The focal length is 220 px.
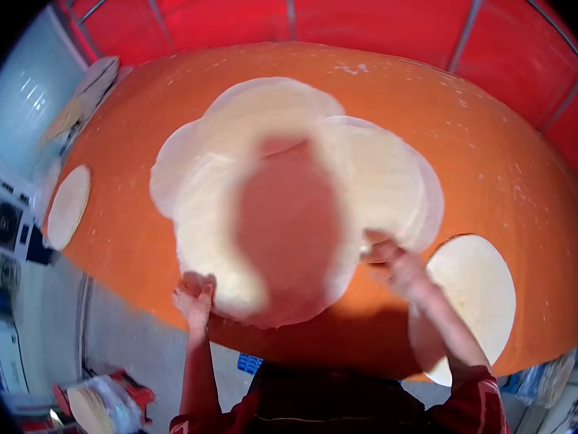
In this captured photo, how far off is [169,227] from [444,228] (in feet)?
2.292

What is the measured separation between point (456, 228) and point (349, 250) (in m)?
0.305

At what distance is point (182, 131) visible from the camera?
0.633m

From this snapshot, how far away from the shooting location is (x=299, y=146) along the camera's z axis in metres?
0.560

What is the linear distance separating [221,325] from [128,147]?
0.768 meters

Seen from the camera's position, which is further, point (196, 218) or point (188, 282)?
point (196, 218)

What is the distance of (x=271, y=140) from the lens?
22.68 inches

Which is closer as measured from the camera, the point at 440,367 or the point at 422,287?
the point at 422,287

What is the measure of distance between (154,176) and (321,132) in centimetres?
51.3

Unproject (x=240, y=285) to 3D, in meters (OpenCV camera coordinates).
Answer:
(-0.105, 0.142, 0.446)

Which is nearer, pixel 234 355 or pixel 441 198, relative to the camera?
pixel 441 198

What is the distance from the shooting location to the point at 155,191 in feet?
1.882

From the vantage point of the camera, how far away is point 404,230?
17.95 inches

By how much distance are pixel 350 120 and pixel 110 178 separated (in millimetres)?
864

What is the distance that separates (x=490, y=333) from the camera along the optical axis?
0.333m

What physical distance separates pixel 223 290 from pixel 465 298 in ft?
1.857

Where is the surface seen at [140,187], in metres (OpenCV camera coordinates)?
(-0.475, -0.104, 0.589)

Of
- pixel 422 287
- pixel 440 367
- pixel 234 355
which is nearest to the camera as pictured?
pixel 422 287

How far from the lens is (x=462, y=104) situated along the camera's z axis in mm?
616

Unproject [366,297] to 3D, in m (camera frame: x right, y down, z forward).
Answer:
(0.158, 0.164, 0.415)

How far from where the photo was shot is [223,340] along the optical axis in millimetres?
423

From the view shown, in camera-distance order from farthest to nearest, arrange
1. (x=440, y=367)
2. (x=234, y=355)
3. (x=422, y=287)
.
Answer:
(x=234, y=355)
(x=440, y=367)
(x=422, y=287)

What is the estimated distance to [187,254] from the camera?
1.605 ft
